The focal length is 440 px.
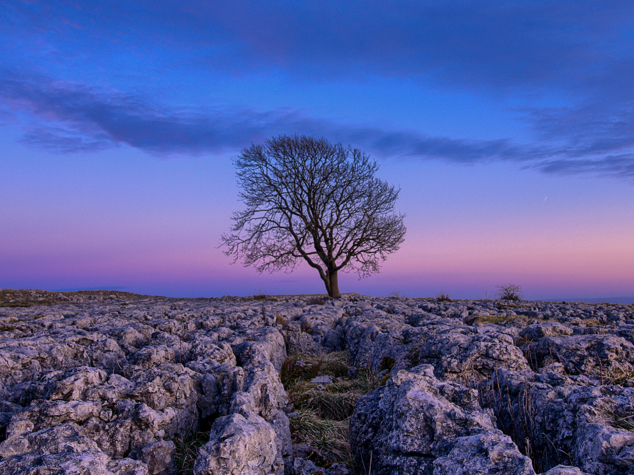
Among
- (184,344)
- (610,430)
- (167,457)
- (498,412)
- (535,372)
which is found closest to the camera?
(610,430)

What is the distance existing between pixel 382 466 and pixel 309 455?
1070mm

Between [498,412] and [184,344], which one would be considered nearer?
[498,412]

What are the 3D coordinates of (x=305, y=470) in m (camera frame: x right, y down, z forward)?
(-0.10, 2.05, 3.88)

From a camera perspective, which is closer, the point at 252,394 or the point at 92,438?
the point at 92,438

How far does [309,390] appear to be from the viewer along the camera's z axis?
6.32 meters

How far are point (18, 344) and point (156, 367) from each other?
2.25 metres

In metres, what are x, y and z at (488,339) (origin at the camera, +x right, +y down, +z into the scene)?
(2.18, 1.29, 5.53)

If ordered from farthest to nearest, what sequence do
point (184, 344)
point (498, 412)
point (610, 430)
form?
point (184, 344), point (498, 412), point (610, 430)

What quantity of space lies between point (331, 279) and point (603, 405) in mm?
23817

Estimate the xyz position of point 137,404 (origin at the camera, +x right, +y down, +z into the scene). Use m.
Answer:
(-1.58, 1.48, 3.95)

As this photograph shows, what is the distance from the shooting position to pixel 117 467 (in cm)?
320

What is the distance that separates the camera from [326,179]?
26715 millimetres

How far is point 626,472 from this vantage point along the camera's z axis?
107 inches

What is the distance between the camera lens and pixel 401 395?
11.8 ft

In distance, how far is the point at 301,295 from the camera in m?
28.6

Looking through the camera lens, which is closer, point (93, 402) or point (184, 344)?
point (93, 402)

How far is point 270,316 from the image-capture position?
410 inches

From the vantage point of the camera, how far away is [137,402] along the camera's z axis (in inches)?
157

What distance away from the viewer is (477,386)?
4786 mm

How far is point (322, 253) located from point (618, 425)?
23.9 meters

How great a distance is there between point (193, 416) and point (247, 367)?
145 centimetres

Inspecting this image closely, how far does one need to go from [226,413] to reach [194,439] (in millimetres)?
367
